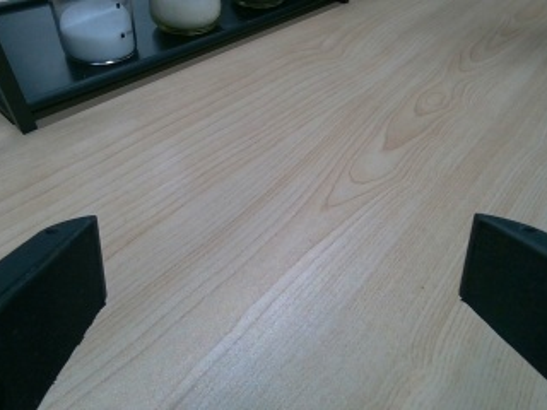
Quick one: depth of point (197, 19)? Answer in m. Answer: approximately 0.408m
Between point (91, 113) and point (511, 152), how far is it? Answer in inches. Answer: approximately 13.9in
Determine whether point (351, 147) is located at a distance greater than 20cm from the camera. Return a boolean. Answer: true
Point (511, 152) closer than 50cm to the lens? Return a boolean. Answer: true
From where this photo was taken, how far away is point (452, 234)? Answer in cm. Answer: approximately 24.2cm
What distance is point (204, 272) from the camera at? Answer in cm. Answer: approximately 19.8cm
